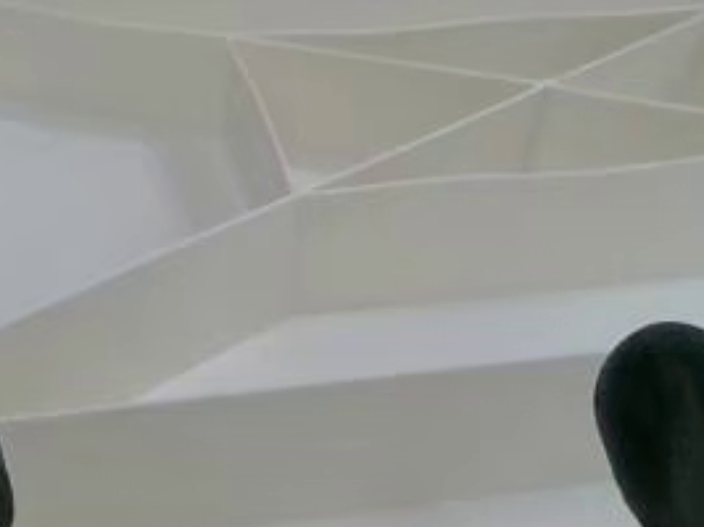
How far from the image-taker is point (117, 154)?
275 mm

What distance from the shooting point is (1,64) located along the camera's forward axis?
297mm

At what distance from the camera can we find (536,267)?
0.219 metres

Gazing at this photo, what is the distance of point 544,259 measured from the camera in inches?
8.59

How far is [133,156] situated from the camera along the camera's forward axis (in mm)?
274

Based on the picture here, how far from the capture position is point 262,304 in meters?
0.200

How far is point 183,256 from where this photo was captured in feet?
0.595

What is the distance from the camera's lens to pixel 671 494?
9.6cm
